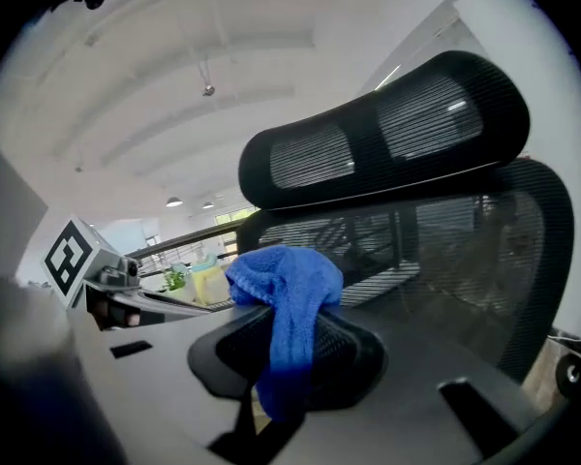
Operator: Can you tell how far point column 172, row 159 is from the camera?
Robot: roughly 139in
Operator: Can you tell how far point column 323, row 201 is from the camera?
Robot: roughly 7in
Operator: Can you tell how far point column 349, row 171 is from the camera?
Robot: roughly 7in
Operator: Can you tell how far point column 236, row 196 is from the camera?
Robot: roughly 258in
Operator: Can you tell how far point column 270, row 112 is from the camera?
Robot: roughly 124in
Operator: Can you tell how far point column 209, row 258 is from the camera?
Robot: roughly 19in
